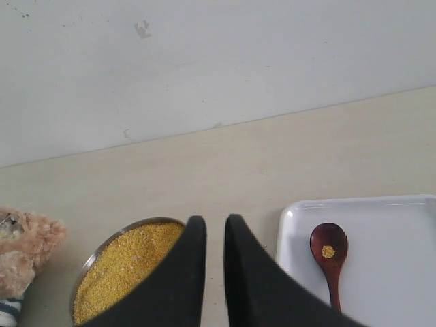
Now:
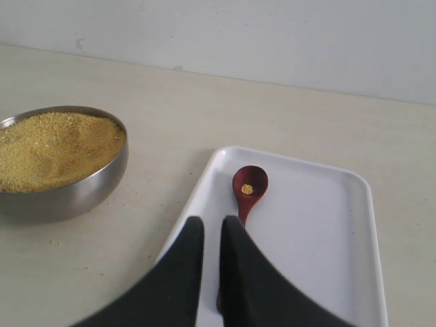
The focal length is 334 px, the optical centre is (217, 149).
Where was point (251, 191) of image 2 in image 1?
[333, 253]
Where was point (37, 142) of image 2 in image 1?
[122, 268]
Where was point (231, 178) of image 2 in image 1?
[308, 242]
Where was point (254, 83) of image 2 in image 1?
[295, 115]
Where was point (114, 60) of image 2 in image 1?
[160, 137]
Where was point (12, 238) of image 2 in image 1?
out of view
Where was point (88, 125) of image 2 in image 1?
[159, 236]
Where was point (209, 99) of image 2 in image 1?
[257, 151]
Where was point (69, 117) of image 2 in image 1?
[141, 232]
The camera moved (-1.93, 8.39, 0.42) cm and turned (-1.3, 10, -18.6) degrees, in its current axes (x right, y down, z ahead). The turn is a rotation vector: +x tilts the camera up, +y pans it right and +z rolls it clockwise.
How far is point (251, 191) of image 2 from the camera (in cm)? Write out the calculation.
Same point in image 1: (333, 253)
Lens distortion: small
With the camera's turn undone = (333, 253) rotated by (1.3, -10, 18.6) degrees = (235, 262)
Shift in y = 262 − 191 = 71 px
Pixels from centre = 262 − 149 = 113 px
Depth = (focal length × move down − pixels from centre × move ahead) / shift = (334 × 8.39 − 113 × 0.42) / 71 = (2802.26 − 47.46) / 71 = 2754.8 / 71 = 38.8 cm
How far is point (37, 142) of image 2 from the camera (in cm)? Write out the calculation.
Same point in image 1: (122, 268)
Lens distortion: small
With the camera's turn undone = (122, 268) rotated by (1.3, -10, 18.6) degrees = (22, 220)
Shift in y = 220 − 142 = 78 px
Pixels from centre = 220 − 149 = 71 px
Depth = (focal length × move down − pixels from centre × move ahead) / shift = (334 × 8.39 − 71 × 0.42) / 78 = (2802.26 − 29.82) / 78 = 2772.44 / 78 = 35.5 cm
